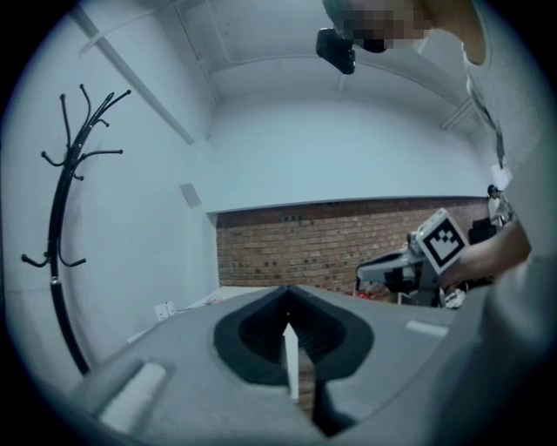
Prompt: Give the 3D distance separating the surface at <312, 188> and the surface at <339, 215>. Use a full sentence.
Response: The vector from the surface at <312, 188> to the surface at <339, 215> has a length of 0.362 meters.

Prompt: Is the surface at <177, 142> more in the foreground than the surface at <221, 161>? Answer yes or no.
Response: yes

Prompt: Judging from the image, how far is the surface at <234, 236> from the surface at <221, 161>? Use a full sentence.
Response: The direct distance between the surface at <234, 236> and the surface at <221, 161> works out to 0.723 meters.

